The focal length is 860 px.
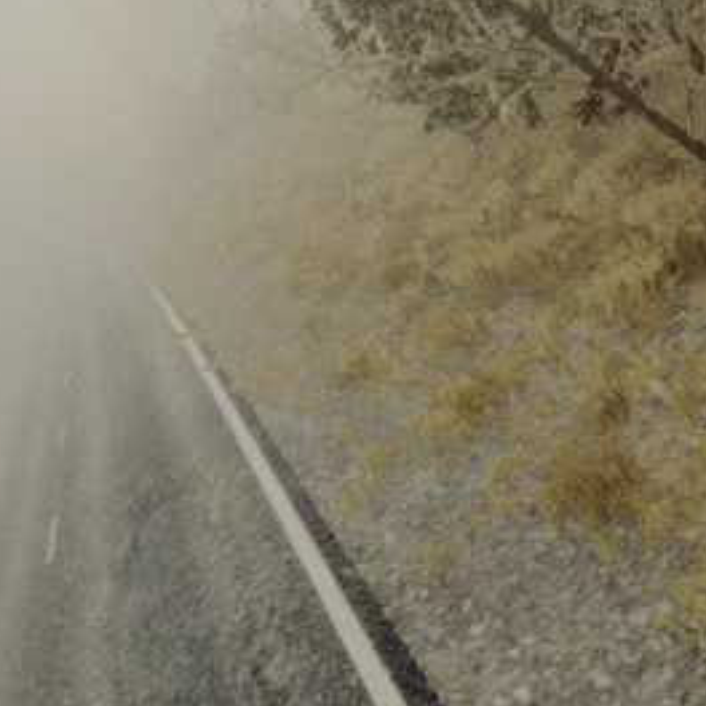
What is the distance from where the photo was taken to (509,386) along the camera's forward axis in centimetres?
726

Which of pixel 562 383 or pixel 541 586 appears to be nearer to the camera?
pixel 541 586

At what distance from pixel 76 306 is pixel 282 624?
3274 cm

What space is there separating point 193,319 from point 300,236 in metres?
3.85

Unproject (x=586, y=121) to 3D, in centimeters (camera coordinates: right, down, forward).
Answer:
(188, -192, 827)

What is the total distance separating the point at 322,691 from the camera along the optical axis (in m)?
5.71

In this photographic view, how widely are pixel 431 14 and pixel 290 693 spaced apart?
717cm

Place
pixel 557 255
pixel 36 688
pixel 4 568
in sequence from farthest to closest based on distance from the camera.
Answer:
1. pixel 4 568
2. pixel 36 688
3. pixel 557 255

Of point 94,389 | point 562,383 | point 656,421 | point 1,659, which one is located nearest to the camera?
point 656,421

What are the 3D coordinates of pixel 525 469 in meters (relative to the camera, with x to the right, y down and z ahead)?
(1.16, 0.86, 6.41)

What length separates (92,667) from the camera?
8.32 meters

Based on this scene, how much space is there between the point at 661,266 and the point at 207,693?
15.3 ft

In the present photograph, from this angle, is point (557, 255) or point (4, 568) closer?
point (557, 255)

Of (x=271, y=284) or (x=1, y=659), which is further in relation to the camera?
(x=271, y=284)

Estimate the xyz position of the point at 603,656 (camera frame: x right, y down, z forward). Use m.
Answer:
(1.27, 1.63, 4.74)

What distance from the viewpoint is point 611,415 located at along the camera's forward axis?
6117mm

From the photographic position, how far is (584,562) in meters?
5.34

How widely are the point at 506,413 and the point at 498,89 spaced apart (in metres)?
3.03

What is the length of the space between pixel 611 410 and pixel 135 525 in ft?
21.6

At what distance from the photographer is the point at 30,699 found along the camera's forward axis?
28.9ft

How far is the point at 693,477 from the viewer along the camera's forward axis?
17.4 feet

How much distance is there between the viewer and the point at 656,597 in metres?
4.82
